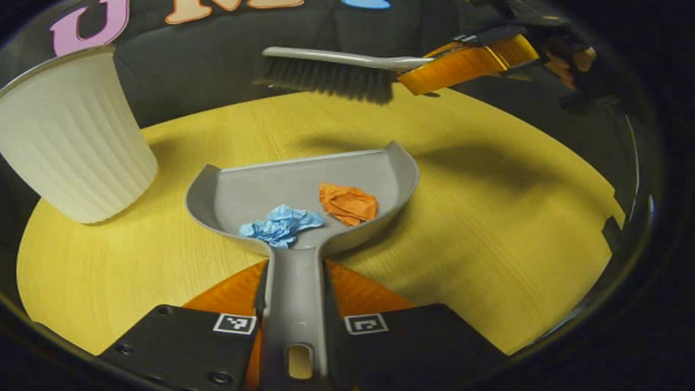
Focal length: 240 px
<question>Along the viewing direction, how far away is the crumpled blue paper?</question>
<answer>19.2 centimeters.</answer>
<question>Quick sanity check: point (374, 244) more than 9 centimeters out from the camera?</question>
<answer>Yep.</answer>
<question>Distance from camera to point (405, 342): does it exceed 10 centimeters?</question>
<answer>Nope.</answer>
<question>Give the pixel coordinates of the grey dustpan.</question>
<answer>(301, 187)</answer>
